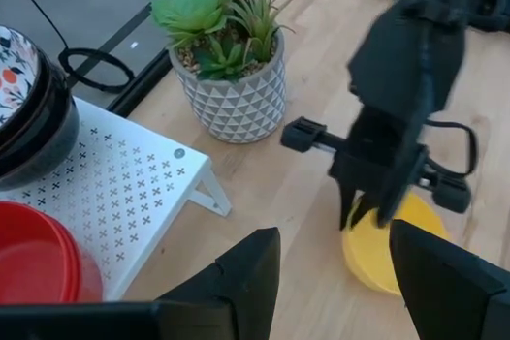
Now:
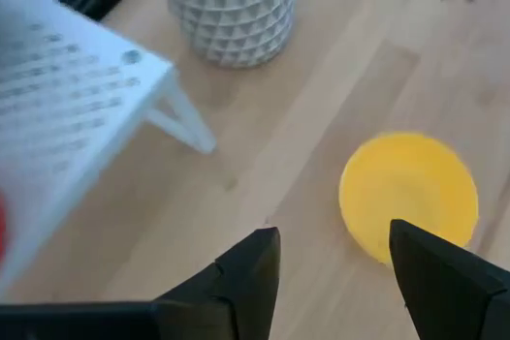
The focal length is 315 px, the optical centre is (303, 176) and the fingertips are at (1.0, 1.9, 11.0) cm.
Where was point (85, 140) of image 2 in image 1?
[151, 217]
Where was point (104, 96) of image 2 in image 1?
[161, 183]
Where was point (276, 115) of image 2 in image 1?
[278, 179]
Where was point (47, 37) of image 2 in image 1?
[117, 143]
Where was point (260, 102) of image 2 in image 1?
[264, 169]
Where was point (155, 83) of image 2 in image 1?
[197, 171]
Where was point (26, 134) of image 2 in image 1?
[109, 215]
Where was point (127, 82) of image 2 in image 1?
[177, 172]
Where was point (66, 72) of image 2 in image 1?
[132, 168]
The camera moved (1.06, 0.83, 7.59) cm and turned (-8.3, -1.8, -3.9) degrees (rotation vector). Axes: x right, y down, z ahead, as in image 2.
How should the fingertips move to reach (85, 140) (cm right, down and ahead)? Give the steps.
Match in image 1: (151, 217)
Lens distortion: small
With the camera's turn undone = (151, 217) rotated by (8.3, 1.8, 3.9) degrees = (163, 161)
Disparity in x = 163 - 85 = 78 px
Pixels from centre = 163 - 303 = -140 px
Depth = (focal length · move right - pixels from centre · move ahead) / disparity = (315 · 1.06 - (-140) · 7.59) / 78 = (333.9 - (-1062.6)) / 78 = 1396.5 / 78 = 17.9 cm
Right of the camera = (x - centre x) · depth / focal length = (85 - 303) · 17.9 / 315 = -12.4 cm
Down from the camera = (y - centre y) · depth / focal length = (140 - 176) · 17.9 / 315 = -2.0 cm
From the fingertips = (right, down, depth) - fingertips = (-12.4, -2.0, 17.9) - (1.0, 1.9, 11.0) = (-13.4, -3.9, 6.9) cm
Between the fingers? no
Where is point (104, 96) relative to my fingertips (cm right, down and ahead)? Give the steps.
Match in image 1: (161, 183)
Lens distortion: small
With the camera's turn undone = (161, 183) rotated by (8.3, 1.8, 3.9) degrees = (173, 128)
Disparity in x = 173 - 104 = 69 px
Pixels from centre = 173 - 303 = -130 px
Depth = (focal length · move right - pixels from centre · move ahead) / disparity = (315 · 1.06 - (-130) · 7.59) / 69 = (333.9 - (-986.7)) / 69 = 1320.6 / 69 = 19.1 cm
Right of the camera = (x - centre x) · depth / focal length = (104 - 303) · 19.1 / 315 = -12.1 cm
Down from the camera = (y - centre y) · depth / focal length = (96 - 176) · 19.1 / 315 = -4.9 cm
From the fingertips = (right, down, depth) - fingertips = (-12.1, -4.9, 19.1) - (1.0, 1.9, 11.0) = (-13.1, -6.8, 8.1) cm
Between the fingers? no
